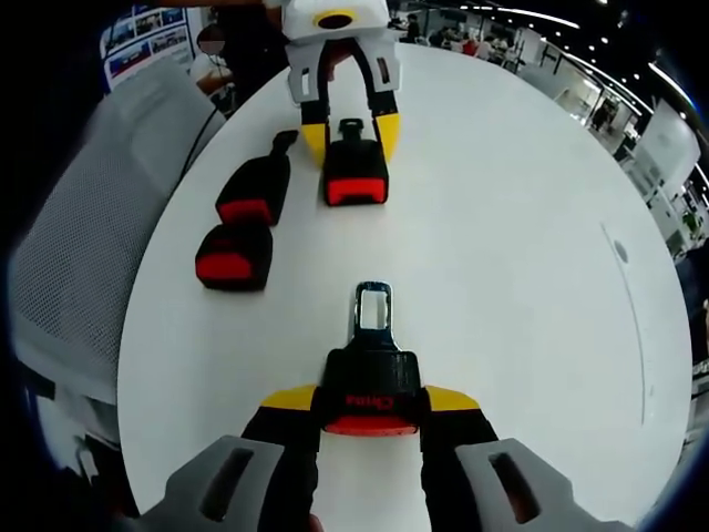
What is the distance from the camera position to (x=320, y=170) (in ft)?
0.71

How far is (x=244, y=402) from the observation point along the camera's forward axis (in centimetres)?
12.2

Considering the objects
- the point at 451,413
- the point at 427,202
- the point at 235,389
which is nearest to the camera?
the point at 451,413

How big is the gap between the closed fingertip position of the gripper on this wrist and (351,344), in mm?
24

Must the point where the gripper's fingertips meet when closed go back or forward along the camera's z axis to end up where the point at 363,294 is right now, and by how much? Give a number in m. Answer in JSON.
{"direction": "forward", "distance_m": 0.033}

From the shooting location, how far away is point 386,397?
10.2cm

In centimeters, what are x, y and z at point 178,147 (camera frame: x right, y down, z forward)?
(-27.5, -19.0, 23.3)

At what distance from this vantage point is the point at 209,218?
19.1cm

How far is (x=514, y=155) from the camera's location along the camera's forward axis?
25.7 cm

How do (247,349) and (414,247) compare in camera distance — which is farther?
(414,247)

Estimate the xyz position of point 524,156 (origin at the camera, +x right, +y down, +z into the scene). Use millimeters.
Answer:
(246, -178, 261)

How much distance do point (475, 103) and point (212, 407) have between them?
1.989 feet

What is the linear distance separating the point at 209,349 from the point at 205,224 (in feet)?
0.40

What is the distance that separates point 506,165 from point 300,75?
26.4 cm

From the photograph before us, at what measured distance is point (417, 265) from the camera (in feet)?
0.56

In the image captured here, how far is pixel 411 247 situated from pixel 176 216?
0.813 ft

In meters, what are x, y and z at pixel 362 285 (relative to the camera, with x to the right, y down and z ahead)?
(0.000, 0.008, 0.159)

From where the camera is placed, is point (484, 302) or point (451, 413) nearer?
point (451, 413)

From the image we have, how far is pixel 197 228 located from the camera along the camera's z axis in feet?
0.61

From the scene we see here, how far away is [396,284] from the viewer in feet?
0.53

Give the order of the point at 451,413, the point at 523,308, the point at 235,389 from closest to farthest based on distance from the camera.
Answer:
the point at 451,413
the point at 235,389
the point at 523,308

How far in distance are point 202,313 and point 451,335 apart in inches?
7.22

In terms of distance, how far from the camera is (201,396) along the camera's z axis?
4.74 inches

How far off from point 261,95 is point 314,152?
343 millimetres

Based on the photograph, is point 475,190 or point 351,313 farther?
point 475,190

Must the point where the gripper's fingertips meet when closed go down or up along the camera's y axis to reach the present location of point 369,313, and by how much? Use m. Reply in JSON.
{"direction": "up", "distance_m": 0.036}

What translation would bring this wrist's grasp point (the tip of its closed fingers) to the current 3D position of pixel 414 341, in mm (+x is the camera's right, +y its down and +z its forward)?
(30, -18, 19)
